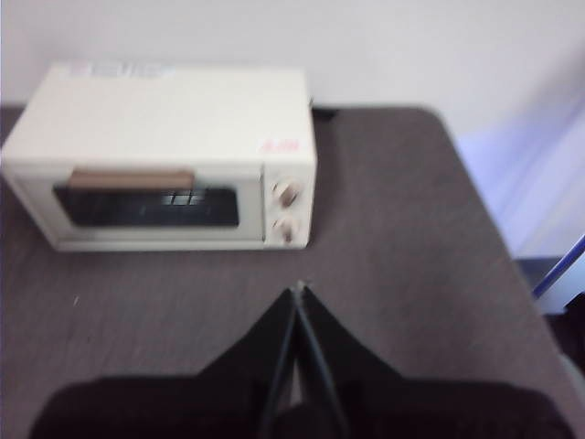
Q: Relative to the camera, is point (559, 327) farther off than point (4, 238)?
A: Yes
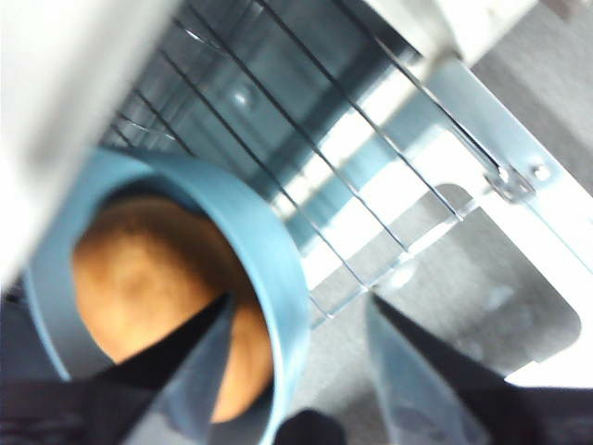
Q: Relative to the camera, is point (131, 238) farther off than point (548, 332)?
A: No
